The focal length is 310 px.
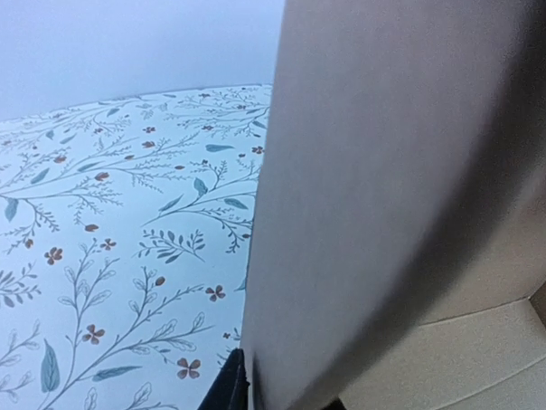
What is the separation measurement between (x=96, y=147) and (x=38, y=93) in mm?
197

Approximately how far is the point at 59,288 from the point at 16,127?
336 millimetres

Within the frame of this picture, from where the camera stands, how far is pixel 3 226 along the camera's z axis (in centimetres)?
20.0

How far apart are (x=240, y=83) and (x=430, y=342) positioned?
0.499 meters

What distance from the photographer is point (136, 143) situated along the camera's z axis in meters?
0.329

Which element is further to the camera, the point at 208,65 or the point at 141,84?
the point at 208,65

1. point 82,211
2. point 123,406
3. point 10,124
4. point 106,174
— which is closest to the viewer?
point 123,406

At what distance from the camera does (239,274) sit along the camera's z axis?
207mm

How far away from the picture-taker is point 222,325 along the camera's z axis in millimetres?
175

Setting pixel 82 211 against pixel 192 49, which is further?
pixel 192 49

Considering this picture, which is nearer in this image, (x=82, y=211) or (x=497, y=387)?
(x=497, y=387)

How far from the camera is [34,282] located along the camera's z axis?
0.553 feet

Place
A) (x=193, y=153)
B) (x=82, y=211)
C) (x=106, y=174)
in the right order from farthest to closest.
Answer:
(x=193, y=153) > (x=106, y=174) > (x=82, y=211)

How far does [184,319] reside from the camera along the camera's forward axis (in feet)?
0.570

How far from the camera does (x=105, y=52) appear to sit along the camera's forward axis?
382 millimetres

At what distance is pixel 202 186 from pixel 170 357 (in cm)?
16.2

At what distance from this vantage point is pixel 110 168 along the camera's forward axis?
0.931 ft

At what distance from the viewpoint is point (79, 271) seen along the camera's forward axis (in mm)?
185

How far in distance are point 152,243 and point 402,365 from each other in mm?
192

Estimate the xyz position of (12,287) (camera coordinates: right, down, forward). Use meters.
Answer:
(-0.186, 0.059, 0.161)

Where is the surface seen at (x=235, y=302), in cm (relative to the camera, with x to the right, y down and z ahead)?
(-2.4, 6.2, 18.9)

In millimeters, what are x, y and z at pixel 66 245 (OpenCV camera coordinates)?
(-159, 31, 200)

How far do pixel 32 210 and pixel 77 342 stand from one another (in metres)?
0.149
